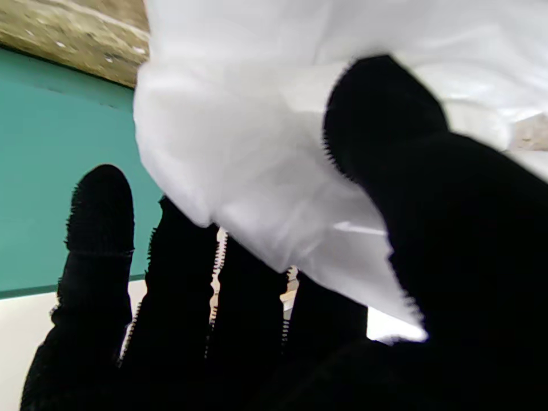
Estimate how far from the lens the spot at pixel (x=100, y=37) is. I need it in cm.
12.7
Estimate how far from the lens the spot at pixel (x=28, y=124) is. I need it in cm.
16.8
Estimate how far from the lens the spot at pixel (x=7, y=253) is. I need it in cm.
16.9
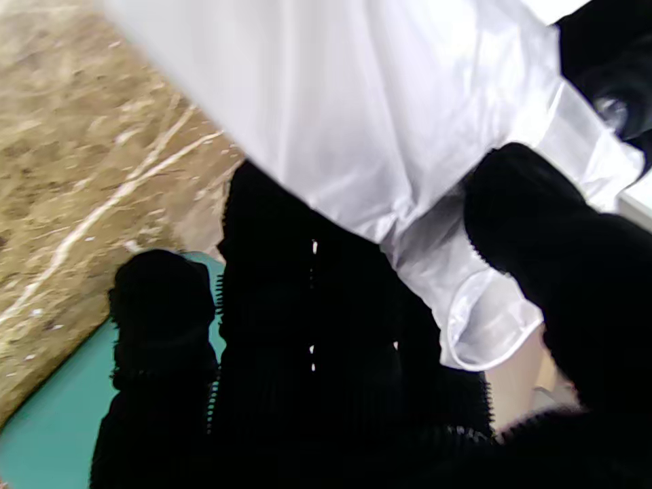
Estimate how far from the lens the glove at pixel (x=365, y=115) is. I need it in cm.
8.6
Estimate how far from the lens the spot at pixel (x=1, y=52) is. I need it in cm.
13.7
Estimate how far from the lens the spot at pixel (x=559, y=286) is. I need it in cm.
6.0
